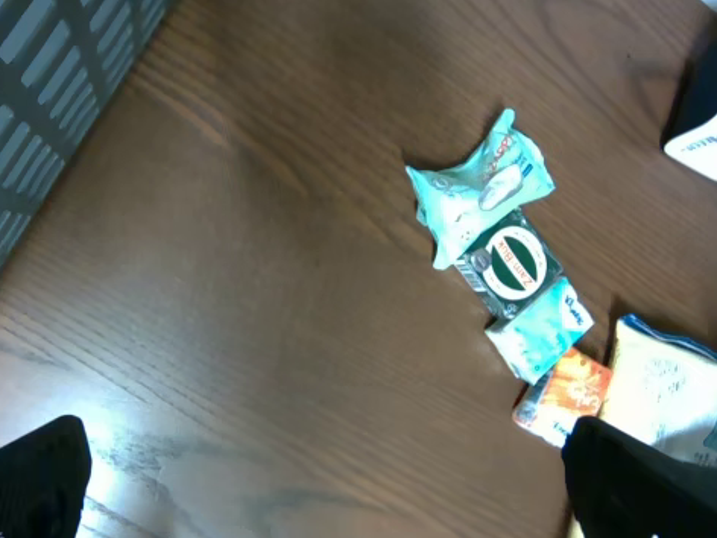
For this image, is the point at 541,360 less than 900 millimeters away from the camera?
Yes

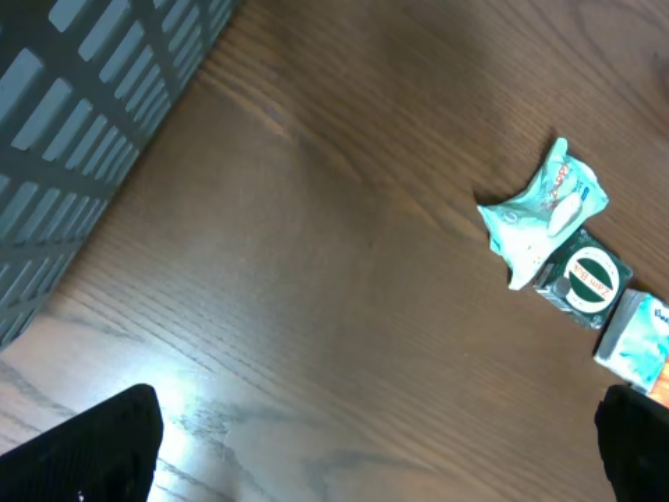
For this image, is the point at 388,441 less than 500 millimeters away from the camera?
Yes

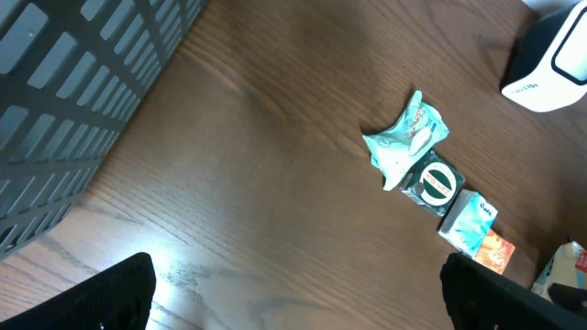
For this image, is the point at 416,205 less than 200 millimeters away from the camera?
No

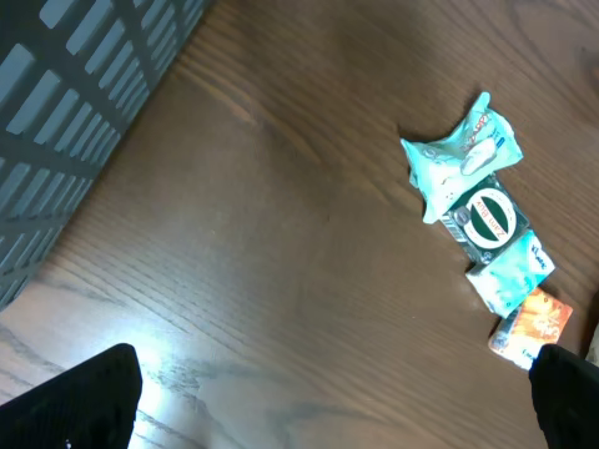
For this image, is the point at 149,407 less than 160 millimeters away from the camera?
No

